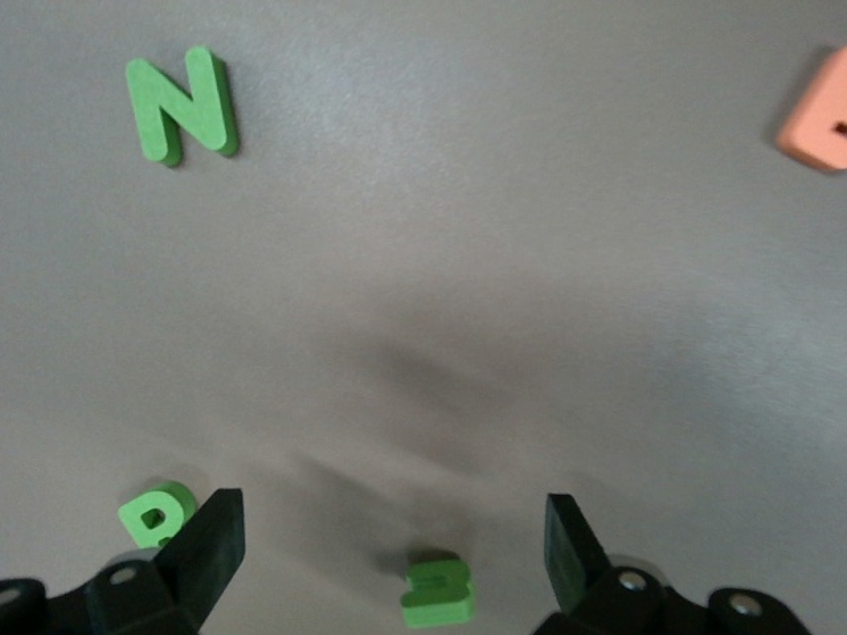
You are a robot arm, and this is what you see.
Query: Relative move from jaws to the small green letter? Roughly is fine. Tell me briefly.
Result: Should be 1 centimeter right, 3 centimeters down and 1 centimeter forward.
